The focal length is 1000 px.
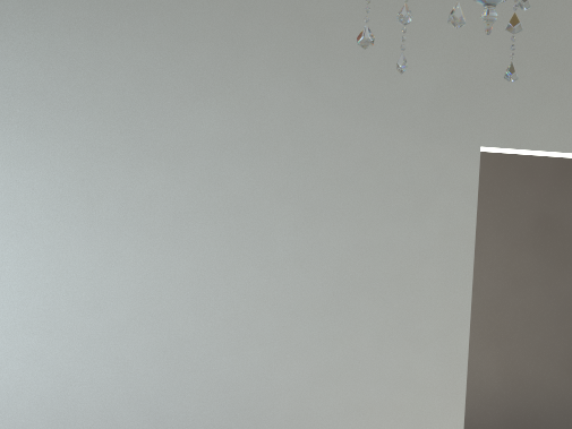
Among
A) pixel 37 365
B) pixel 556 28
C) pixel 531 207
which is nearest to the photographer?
pixel 37 365

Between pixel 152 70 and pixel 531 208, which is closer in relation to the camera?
pixel 152 70

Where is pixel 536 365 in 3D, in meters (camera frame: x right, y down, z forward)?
(1.30, 0.78, 5.30)

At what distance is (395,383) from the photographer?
3.57 metres

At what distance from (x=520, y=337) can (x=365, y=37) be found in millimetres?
3930

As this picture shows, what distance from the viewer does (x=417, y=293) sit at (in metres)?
3.60

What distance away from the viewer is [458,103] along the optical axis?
12.0 feet

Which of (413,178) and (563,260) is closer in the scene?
(413,178)

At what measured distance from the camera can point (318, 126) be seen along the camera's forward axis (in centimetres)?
358

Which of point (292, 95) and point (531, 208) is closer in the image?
point (292, 95)

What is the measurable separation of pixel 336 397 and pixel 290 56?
122 centimetres

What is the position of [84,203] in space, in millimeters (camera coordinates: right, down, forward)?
(-705, -40, 3476)

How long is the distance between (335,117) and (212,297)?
77 cm

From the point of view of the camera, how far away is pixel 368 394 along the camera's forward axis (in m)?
3.56

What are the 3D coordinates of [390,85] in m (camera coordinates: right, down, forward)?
(0.37, -0.46, 3.62)

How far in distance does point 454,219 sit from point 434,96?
442 mm

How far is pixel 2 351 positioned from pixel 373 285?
1317 millimetres

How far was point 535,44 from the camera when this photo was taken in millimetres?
3692

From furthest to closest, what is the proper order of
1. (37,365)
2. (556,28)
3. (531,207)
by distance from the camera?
(531,207) → (556,28) → (37,365)

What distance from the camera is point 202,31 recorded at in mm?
3554

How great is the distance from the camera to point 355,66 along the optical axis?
3612mm

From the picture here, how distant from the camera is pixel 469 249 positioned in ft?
11.9

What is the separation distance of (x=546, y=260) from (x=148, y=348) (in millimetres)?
2622
